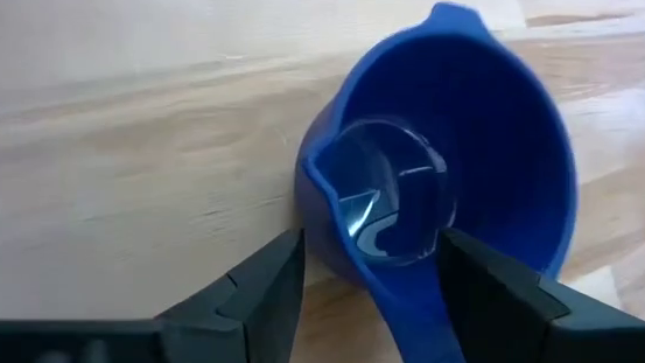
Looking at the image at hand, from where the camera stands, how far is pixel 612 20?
0.722 ft

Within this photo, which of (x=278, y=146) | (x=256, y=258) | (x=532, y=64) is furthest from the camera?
(x=532, y=64)

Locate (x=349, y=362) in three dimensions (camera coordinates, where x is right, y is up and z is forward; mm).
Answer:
(10, -68, 142)

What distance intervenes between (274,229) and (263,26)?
78 mm

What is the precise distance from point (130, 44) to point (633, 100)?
0.269m

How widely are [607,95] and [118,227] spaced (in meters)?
0.255

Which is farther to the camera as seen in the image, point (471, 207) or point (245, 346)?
point (471, 207)

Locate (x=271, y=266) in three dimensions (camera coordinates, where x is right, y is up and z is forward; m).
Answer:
(-0.010, -0.017, 0.078)

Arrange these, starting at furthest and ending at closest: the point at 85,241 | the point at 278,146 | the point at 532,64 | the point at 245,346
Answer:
the point at 532,64, the point at 278,146, the point at 85,241, the point at 245,346

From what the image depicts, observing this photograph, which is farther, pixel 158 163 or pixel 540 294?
pixel 158 163

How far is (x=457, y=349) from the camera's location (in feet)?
0.318

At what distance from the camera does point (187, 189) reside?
0.429 ft

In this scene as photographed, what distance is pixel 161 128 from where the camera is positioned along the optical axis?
0.130 m

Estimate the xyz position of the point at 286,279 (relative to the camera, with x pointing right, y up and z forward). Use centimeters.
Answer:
(-0.7, -2.1, 8.0)

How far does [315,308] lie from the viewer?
14.0 cm

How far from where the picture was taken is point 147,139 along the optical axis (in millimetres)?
128

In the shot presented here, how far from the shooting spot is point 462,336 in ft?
0.287

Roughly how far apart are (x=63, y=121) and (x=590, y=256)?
23.9 cm

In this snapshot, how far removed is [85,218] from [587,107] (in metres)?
0.242

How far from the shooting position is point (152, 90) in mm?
131

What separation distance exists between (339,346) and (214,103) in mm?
101

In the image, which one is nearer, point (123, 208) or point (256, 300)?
point (256, 300)

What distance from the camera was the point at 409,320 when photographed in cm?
9.4
